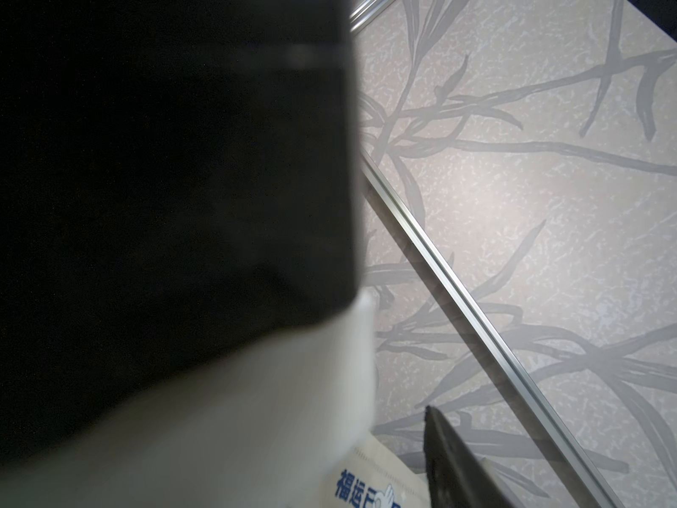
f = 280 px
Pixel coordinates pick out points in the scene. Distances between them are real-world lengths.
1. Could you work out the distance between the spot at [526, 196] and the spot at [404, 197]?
9.1 inches
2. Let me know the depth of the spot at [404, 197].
23.3 inches
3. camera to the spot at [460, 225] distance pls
22.0 inches
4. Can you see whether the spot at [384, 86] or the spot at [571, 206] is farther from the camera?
The spot at [384, 86]
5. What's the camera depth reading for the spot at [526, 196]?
21.0 inches
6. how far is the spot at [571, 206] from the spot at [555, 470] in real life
17.2 inches
